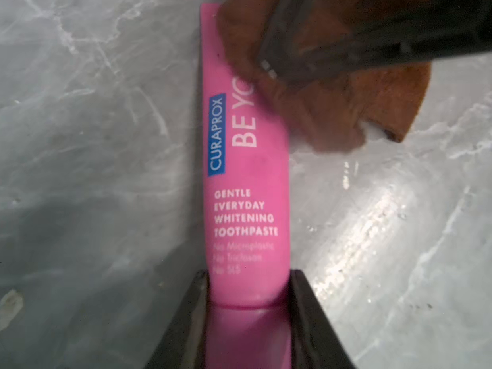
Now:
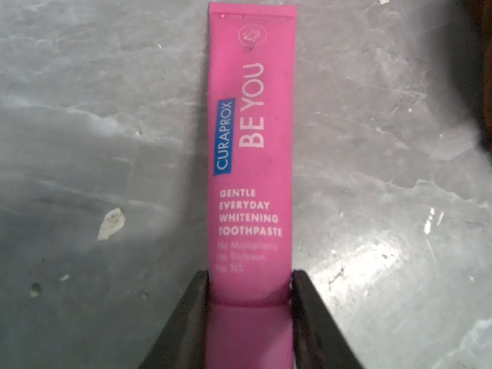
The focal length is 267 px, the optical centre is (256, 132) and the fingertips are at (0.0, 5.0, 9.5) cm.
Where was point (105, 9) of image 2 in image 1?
out of view
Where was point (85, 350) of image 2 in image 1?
out of view
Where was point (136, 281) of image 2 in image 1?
[50, 359]
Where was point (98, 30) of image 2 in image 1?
out of view
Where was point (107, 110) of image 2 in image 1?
out of view
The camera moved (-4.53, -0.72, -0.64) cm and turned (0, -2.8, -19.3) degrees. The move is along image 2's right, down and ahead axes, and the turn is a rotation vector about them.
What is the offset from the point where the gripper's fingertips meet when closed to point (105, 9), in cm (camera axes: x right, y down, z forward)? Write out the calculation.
Match in image 1: out of view, so can't triangulate
Estimated depth ≈ 13.4 cm
Right of the camera ≈ -7.6 cm
Down from the camera ≈ -5.8 cm
From the fingertips = (right, down, depth) - fingertips = (-7.6, -5.8, 13.4) - (0.0, 5.0, 9.5) = (-7.6, -10.8, 3.9) cm
Between the fingers? no
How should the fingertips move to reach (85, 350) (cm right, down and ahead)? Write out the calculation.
Match in image 1: out of view, so can't triangulate
Estimated depth ≈ 10.5 cm
Right of the camera ≈ -6.7 cm
Down from the camera ≈ 8.1 cm
From the fingertips = (right, down, depth) - fingertips = (-6.7, 8.1, 10.5) - (0.0, 5.0, 9.5) = (-6.7, 3.1, 1.0) cm
Between the fingers? no
